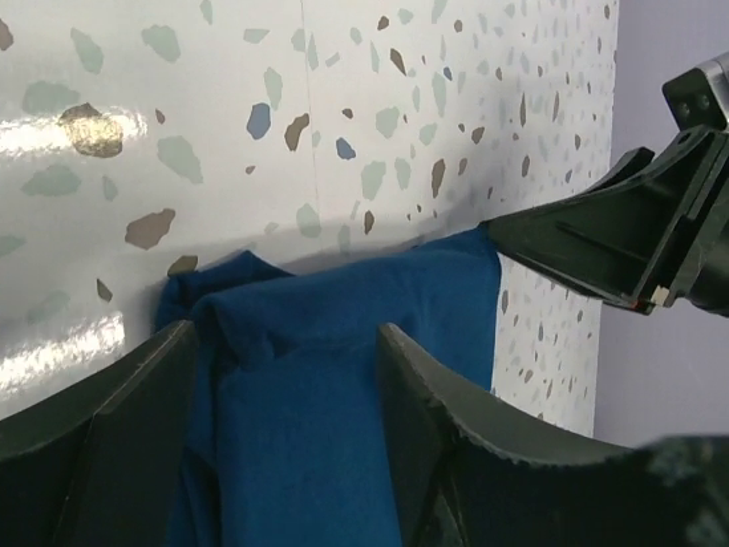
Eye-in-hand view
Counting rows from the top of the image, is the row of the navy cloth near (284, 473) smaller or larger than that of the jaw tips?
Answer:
larger
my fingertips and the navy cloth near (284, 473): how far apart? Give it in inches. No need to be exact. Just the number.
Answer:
4
